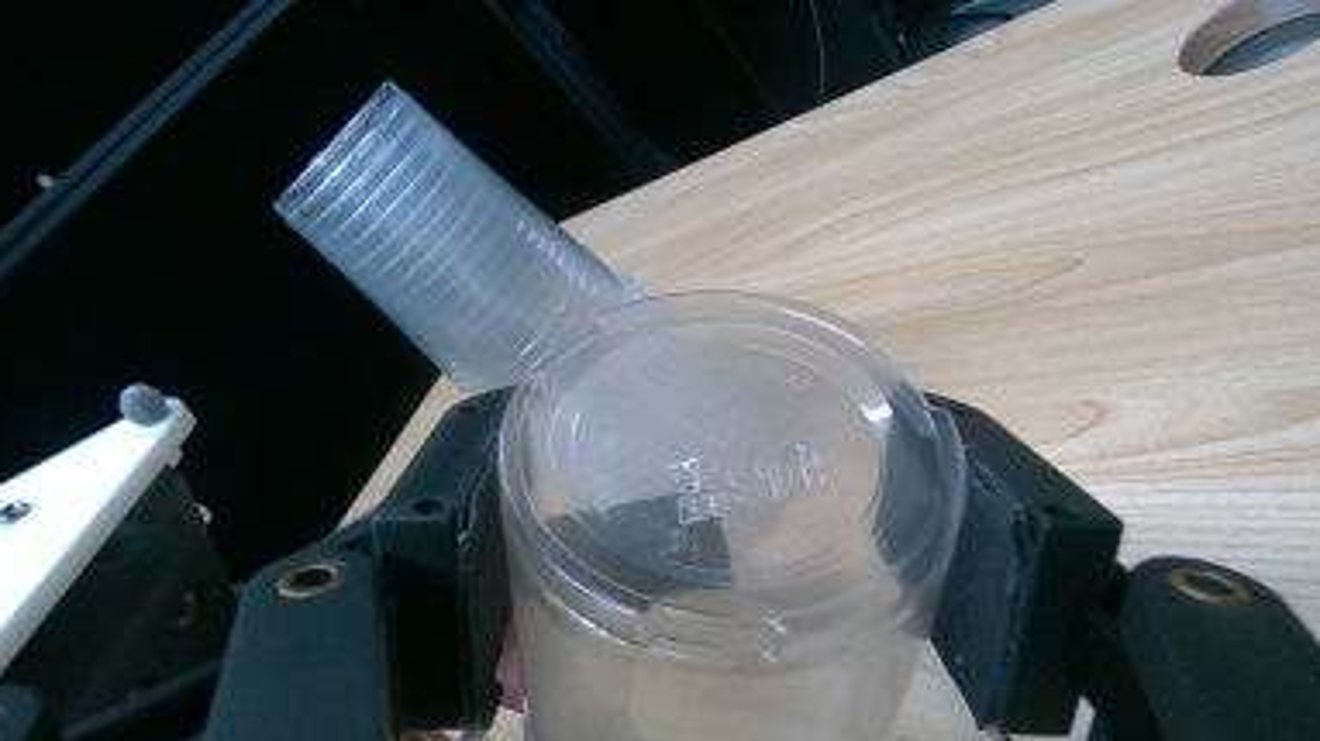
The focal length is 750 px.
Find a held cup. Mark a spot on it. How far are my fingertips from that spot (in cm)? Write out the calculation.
Where the fingertips would meet: pixel (692, 456), depth ≈ 11.2 cm
Held cup: pixel (456, 260), depth ≈ 20.9 cm
Ahead = object depth - fingertip depth = 20.9 - 11.2 = 9.7 cm
Right of the fingertips ≈ -5.8 cm
Down from the fingertips ≈ -4.9 cm
Straight-line distance = √(ahead² + right² + down²) = √(9.7² + (-5.8)² + (-4.9)²) = 12.3 cm
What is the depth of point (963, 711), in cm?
18.4
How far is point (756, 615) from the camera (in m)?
0.077
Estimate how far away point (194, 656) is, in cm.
14.5
